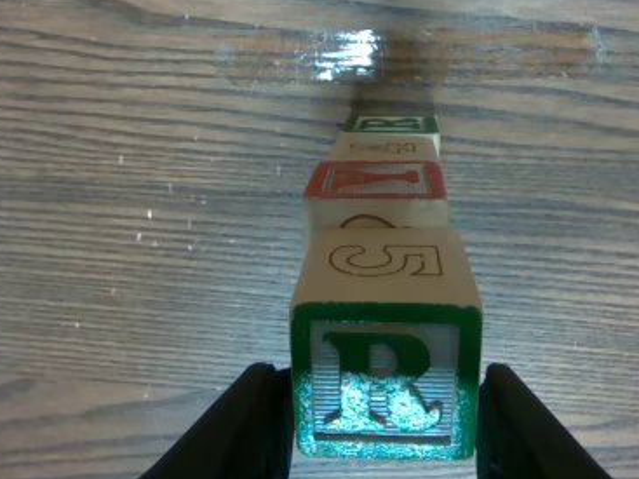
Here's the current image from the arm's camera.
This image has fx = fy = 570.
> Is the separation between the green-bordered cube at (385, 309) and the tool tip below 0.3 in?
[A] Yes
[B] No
B
